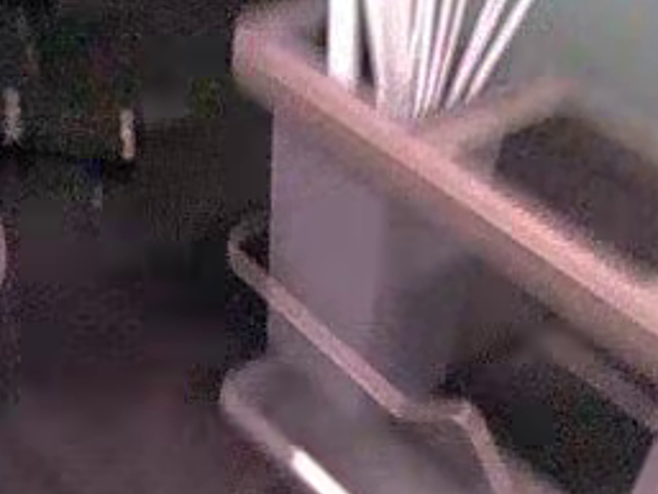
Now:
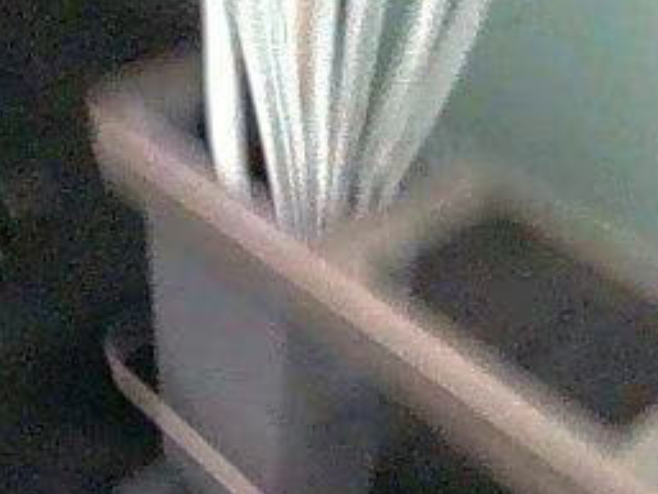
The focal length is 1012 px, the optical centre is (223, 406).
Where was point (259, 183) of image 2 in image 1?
[369, 84]
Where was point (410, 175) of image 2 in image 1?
[495, 75]
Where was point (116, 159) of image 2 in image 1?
[250, 62]
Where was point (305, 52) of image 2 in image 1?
out of view
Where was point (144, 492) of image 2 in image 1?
[249, 374]
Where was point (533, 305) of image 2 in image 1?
[594, 180]
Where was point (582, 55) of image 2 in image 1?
out of view
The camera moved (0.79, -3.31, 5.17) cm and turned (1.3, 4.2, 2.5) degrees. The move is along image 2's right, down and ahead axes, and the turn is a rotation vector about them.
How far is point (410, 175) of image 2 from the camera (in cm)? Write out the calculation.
Same point in image 1: (495, 75)
Lens distortion: small
Without the rotation = (495, 75) rotated by (-1.3, -4.2, -2.5) degrees = (401, 96)
Shift in y = 96 - 175 = -79 px
Pixels from centre = 96 - 406 = -310 px
Depth = (focal length * move down - pixels from centre * move ahead) / shift = (1012 * (-3.31) - (-310) * 5.17) / (-79) = (-3349.72 - (-1602.7)) / (-79) = -1747.02 / (-79) = 22.1 cm
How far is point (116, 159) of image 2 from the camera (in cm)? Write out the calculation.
Same point in image 1: (250, 62)
Lens distortion: small
Without the rotation = (250, 62) rotated by (-1.3, -4.2, -2.5) degrees = (161, 88)
Shift in y = 88 - 159 = -71 px
Pixels from centre = 88 - 406 = -318 px
Depth = (focal length * move down - pixels from centre * move ahead) / shift = (1012 * (-3.31) - (-318) * 5.17) / (-71) = (-3349.72 - (-1644.06)) / (-71) = -1705.66 / (-71) = 24.0 cm
